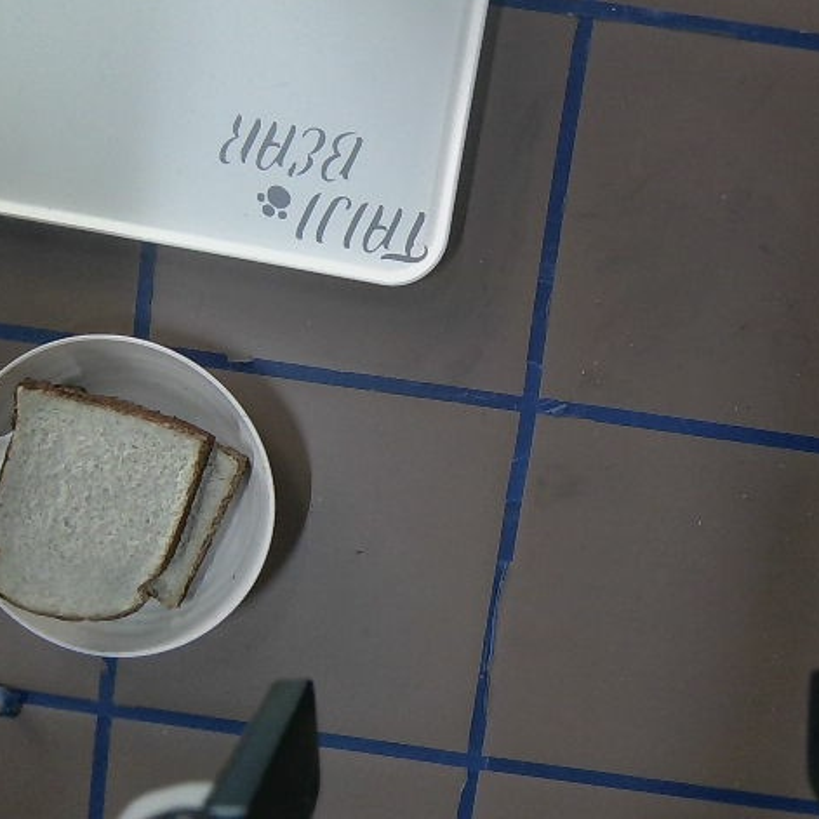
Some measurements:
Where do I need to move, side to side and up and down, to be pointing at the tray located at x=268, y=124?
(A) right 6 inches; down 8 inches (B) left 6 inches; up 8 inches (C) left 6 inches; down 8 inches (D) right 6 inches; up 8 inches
(B) left 6 inches; up 8 inches
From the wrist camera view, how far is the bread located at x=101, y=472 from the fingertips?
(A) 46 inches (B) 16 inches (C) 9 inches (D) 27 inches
(B) 16 inches
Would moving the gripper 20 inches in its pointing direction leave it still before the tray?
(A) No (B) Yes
(A) No
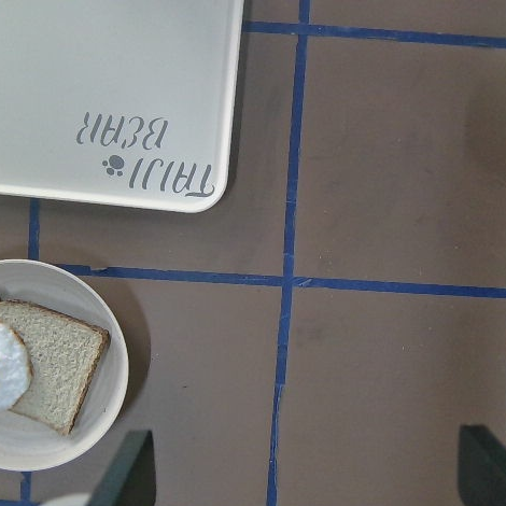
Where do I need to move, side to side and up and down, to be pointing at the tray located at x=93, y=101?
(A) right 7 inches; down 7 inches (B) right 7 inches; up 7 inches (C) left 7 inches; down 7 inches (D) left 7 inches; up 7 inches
(D) left 7 inches; up 7 inches
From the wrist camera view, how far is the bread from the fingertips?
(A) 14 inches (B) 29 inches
(A) 14 inches
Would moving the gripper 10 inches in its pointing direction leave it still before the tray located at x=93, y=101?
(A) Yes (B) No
(A) Yes
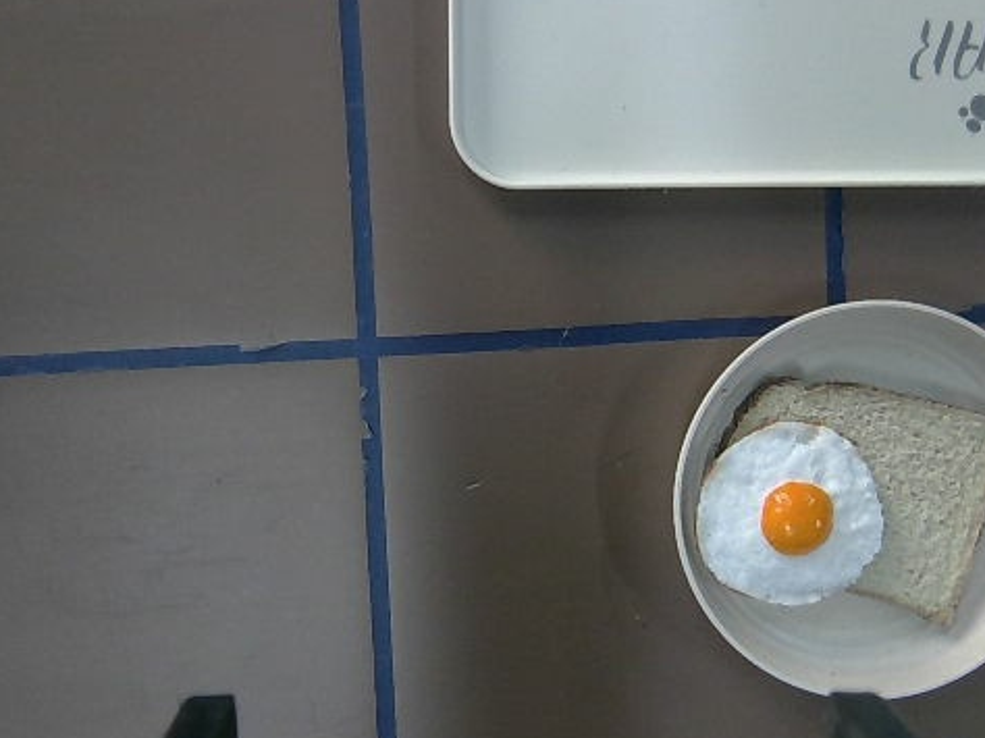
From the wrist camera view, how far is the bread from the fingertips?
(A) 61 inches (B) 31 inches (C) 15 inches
(C) 15 inches
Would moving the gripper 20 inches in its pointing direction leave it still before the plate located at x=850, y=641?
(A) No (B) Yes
(A) No
